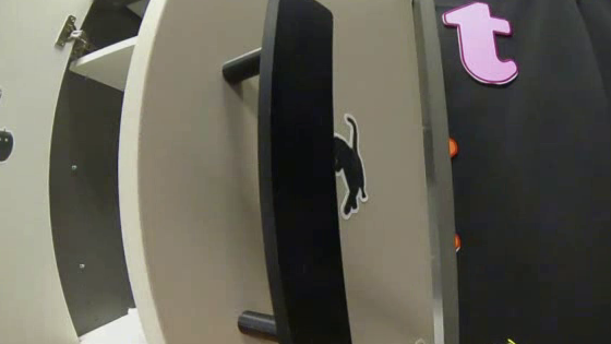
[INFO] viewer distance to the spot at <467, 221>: 63.9 cm
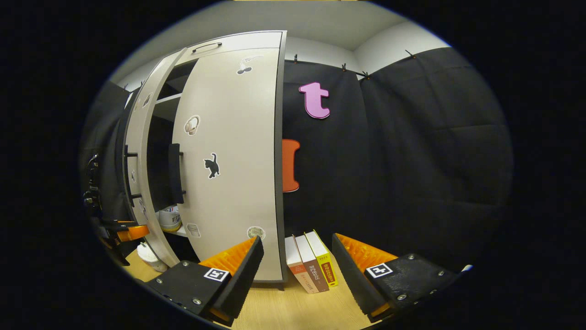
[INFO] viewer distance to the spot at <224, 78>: 25.9 cm
